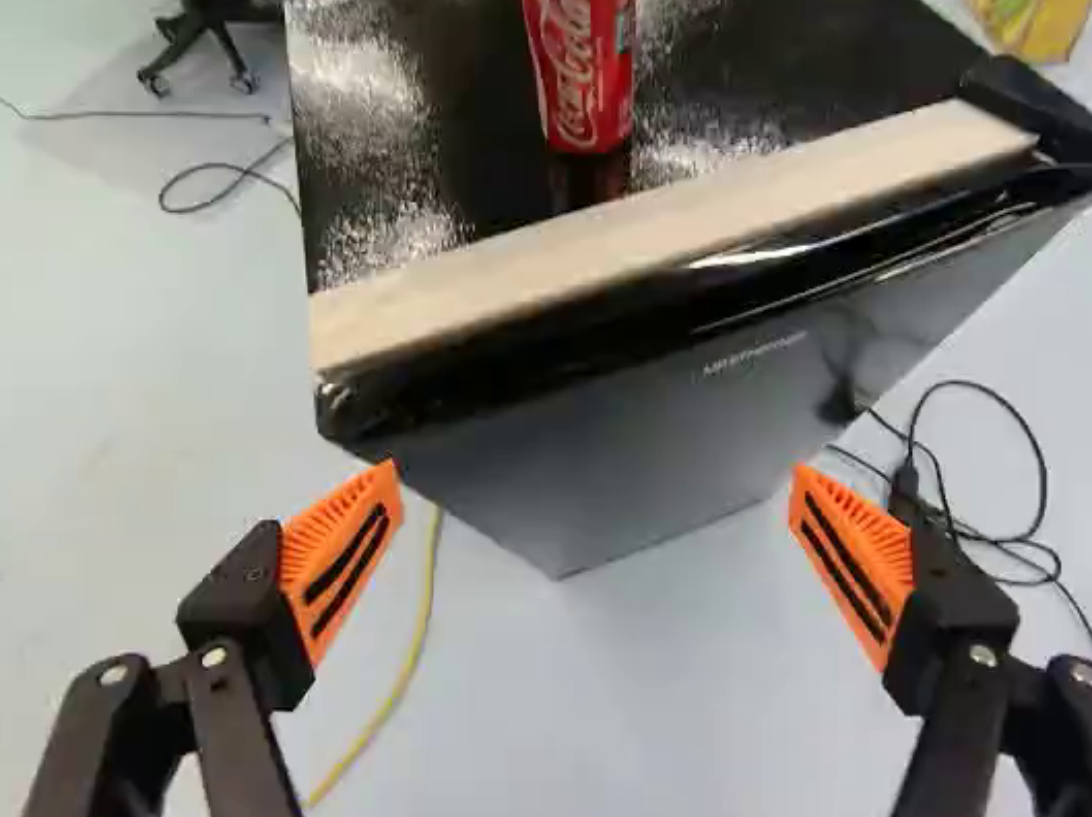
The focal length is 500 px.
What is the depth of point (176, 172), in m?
1.535
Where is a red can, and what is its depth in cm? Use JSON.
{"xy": [579, 42], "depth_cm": 25.0}
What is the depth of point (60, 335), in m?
1.252
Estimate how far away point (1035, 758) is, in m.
0.102
